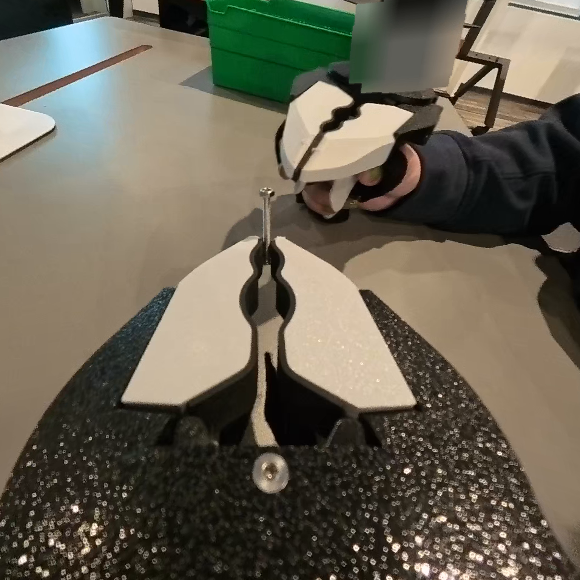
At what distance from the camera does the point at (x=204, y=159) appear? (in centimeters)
approx. 30 centimeters
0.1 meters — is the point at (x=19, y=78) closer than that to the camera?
no
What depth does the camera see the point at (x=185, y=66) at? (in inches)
approx. 19 inches
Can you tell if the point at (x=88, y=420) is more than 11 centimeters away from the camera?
no
